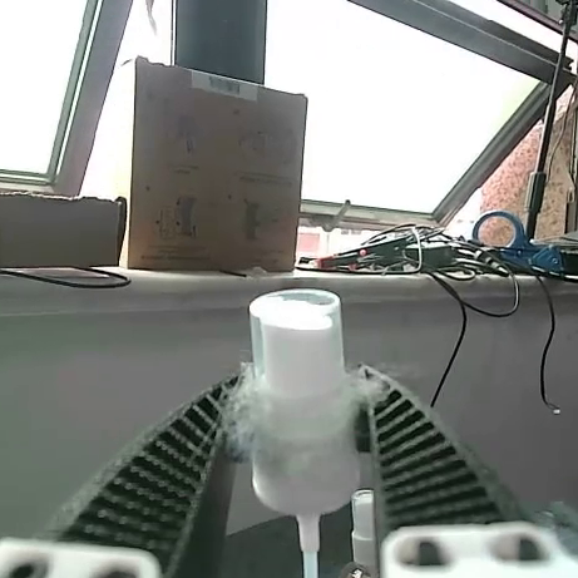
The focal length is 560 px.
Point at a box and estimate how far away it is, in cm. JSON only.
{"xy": [213, 147], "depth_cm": 58.1}
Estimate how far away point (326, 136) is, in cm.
119.3
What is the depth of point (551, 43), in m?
1.247
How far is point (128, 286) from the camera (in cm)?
48.2
